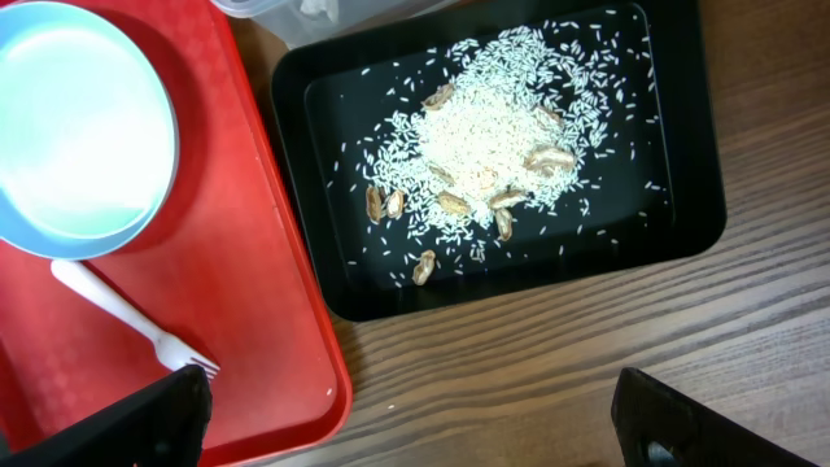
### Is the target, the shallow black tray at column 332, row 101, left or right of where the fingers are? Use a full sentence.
Compared with the jaws, the shallow black tray at column 332, row 101 is off to the left.

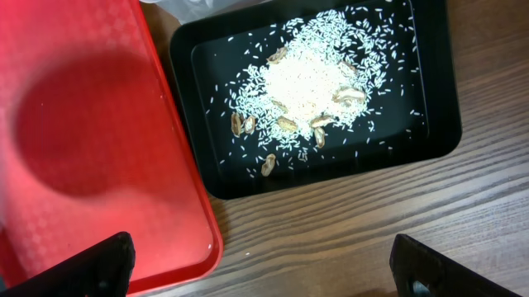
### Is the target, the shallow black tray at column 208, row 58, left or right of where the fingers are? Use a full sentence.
Compared with the jaws, the shallow black tray at column 208, row 58 is off to the left.

